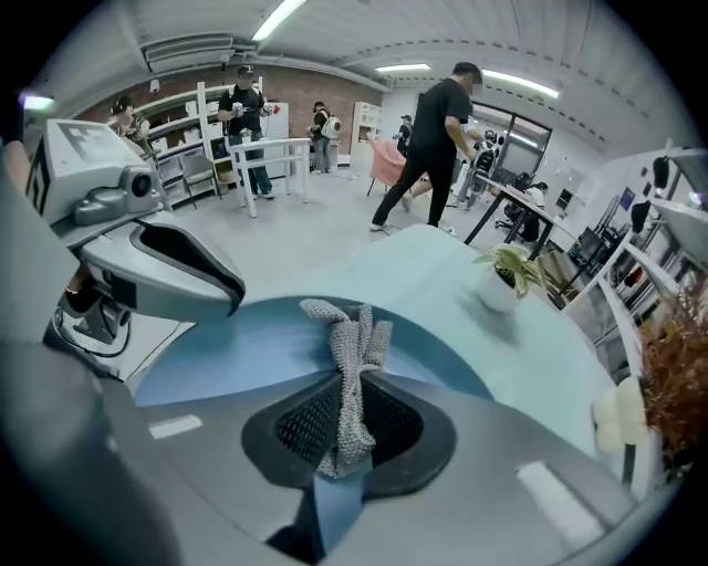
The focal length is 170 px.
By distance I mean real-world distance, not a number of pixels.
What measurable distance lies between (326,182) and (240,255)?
229.5 centimetres

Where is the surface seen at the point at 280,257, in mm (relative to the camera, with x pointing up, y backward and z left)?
(231, -1284, 586)

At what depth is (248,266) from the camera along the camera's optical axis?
3.859 feet

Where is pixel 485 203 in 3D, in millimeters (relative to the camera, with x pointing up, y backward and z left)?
(1931, -3104, -3137)

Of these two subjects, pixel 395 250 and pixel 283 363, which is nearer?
pixel 283 363

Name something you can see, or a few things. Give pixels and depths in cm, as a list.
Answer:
- grey knitted cloth [352, 331]: 10.7 cm

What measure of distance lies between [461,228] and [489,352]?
8.376 feet

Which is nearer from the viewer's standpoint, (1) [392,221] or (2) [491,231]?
(1) [392,221]

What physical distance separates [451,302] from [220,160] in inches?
142.95

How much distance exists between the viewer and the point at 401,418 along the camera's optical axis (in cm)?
6.4

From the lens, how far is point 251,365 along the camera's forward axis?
0.342 ft

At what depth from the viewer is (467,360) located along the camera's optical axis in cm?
9.2

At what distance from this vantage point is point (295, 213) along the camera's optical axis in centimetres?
180.6

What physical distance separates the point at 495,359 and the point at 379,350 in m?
0.126

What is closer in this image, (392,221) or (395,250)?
(395,250)

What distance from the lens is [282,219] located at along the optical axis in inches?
67.05

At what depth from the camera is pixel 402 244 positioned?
0.242 meters

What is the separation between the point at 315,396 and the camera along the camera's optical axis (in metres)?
0.070
